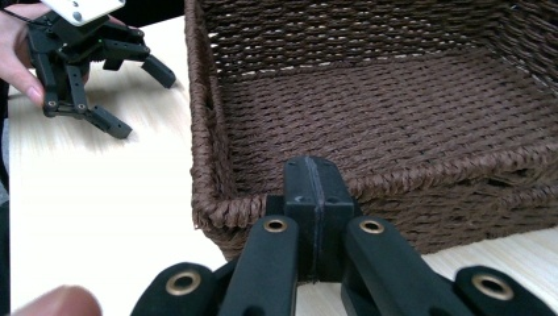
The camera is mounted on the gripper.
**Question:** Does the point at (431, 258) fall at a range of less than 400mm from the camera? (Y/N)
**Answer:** Y

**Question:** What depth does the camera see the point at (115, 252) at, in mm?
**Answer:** 225mm.

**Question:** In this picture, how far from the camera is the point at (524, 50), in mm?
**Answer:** Around 333mm.

